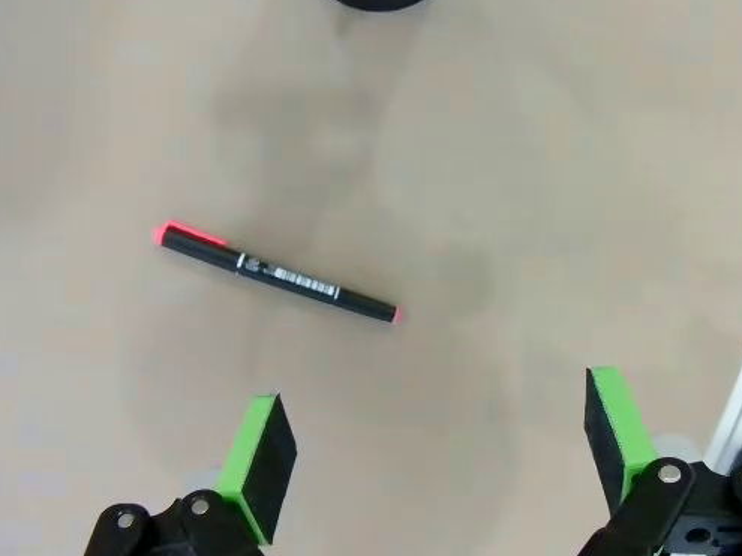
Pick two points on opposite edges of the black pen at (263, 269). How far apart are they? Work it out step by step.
Physical size ≈ 13.9 cm
Edge pixels: (157, 229), (399, 322)
Size in pixels = √((399 − 157)² + (322 − 229)²) = 259 px
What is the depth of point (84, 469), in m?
0.275
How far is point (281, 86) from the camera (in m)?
0.266
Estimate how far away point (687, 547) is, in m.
0.087
